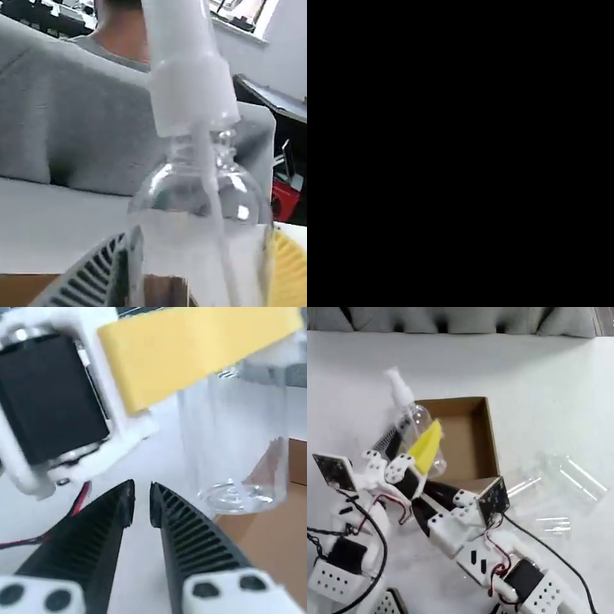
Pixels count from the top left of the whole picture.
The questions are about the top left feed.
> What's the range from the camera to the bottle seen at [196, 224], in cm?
The bottle seen at [196, 224] has a depth from the camera of 9.7 centimetres.
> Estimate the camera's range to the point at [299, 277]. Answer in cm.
The estimated depth of the point at [299, 277] from the camera is 9.3 centimetres.
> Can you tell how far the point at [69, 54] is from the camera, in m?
The distance between the lens and the point at [69, 54] is 0.387 metres.
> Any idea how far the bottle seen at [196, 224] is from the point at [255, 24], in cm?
A string stretched from the bottle seen at [196, 224] to the point at [255, 24] would measure 288.7 centimetres.
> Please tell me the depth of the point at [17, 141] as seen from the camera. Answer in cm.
Measured from the camera, the point at [17, 141] is 43.8 centimetres away.
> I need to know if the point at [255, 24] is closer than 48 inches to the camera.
No.
